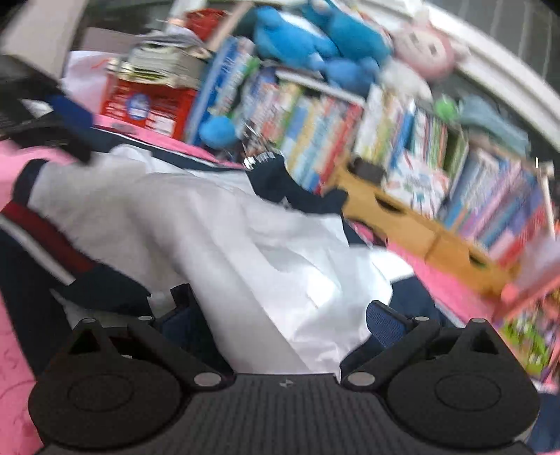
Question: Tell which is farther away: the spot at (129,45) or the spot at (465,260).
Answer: The spot at (129,45).

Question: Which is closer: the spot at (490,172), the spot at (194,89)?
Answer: The spot at (490,172).

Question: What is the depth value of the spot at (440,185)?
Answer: 17.6 inches.

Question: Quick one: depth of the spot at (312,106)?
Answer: 20.0 inches.

